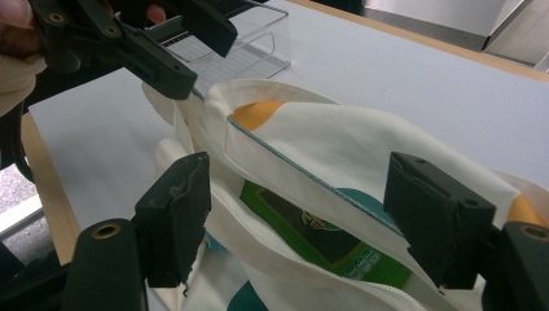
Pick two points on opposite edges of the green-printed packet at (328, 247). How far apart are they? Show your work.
Real size ≈ 13.6 cm
Endpoints: (245, 203), (403, 286)
Size in pixels = √((403 − 245)² + (286 − 203)²) = 178 px
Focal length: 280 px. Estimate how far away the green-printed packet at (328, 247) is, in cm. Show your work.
Distance from the camera = focal length × real size ÷ size in pixels = 280 × 13.6 ÷ 178 = 21.4 cm
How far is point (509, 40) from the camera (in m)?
1.440
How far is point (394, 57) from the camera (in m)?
0.411
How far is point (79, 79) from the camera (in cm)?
47.0
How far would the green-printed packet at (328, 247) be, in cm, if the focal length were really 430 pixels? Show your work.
Distance from the camera = focal length × real size ÷ size in pixels = 430 × 13.6 ÷ 178 = 32.9 cm
